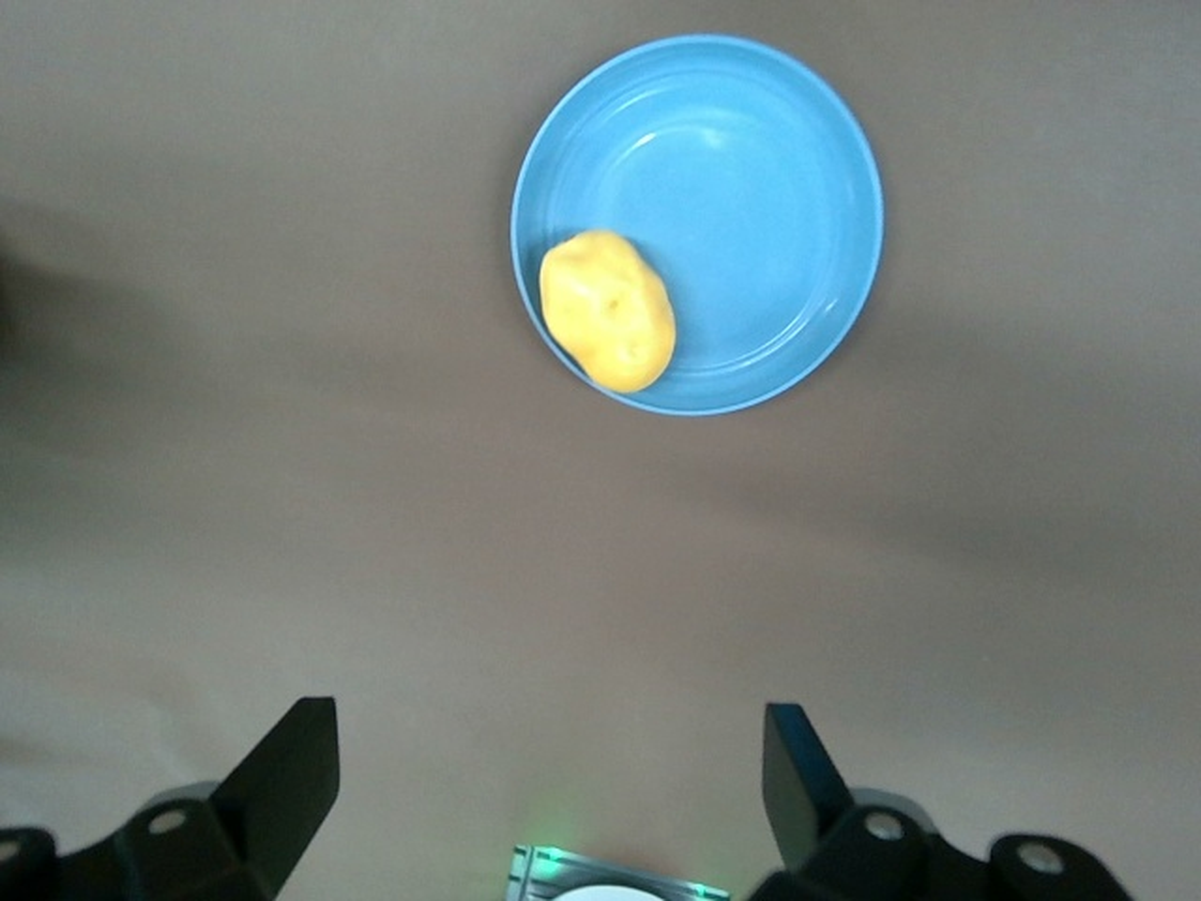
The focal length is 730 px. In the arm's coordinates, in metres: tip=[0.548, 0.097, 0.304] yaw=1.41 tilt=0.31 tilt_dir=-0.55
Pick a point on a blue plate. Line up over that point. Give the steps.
Blue plate: pixel (702, 145)
Going straight down, the gripper lands at: (636, 379)
Offset right in the picture ~ 0.032 m
Offset up in the picture ~ 0.120 m
Picture right, in the arm's axes = (cos(yaw), sin(yaw)) = (cos(1.41), sin(1.41)) = (0.160, 0.987)
Picture up, in the arm's axes = (-sin(yaw), cos(yaw)) = (-0.987, 0.160)
Move = offset right * picture right + offset up * picture up = 0.032 * (0.160, 0.987) + 0.120 * (-0.987, 0.160) = (-0.113, 0.051) m
New position = tip + move = (0.548, 0.097) + (-0.113, 0.051) = (0.435, 0.148) m
Distance to move = sqrt((-0.113)**2 + 0.051**2) = 0.124 m
Lined up to begin with (within 0.02 m)? 0.124 >= 0.02, so no
